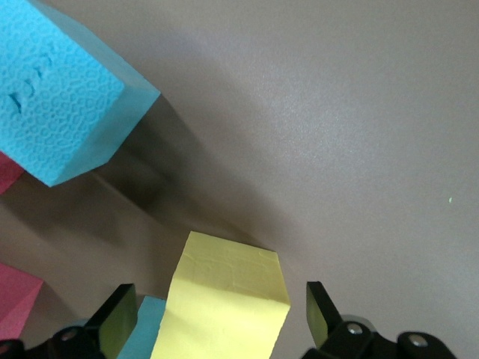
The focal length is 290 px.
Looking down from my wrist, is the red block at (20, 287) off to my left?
Yes
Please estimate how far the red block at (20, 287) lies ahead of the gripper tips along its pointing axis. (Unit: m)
0.030
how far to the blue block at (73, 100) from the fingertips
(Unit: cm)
11.9
